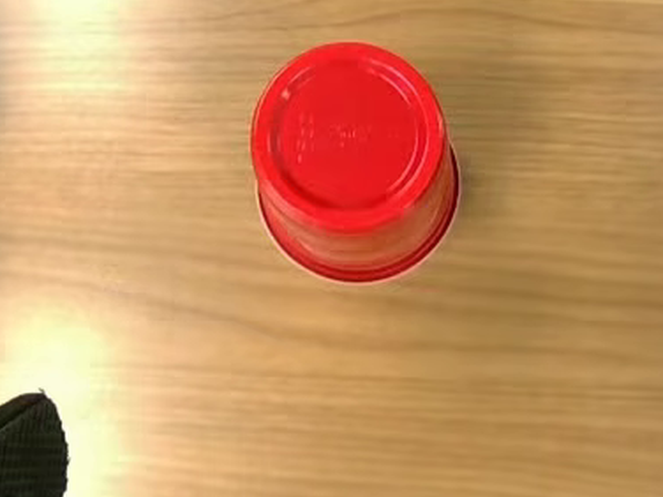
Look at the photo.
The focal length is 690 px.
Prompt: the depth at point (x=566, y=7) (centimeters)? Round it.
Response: 33 centimetres

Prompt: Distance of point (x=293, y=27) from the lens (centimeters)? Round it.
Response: 34 centimetres

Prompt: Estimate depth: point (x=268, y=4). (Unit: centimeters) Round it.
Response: 34 centimetres

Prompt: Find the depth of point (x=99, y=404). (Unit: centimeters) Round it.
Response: 34 centimetres

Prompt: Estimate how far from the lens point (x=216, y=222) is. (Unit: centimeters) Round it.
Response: 34 centimetres

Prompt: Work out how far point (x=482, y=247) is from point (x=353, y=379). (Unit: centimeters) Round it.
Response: 9 centimetres

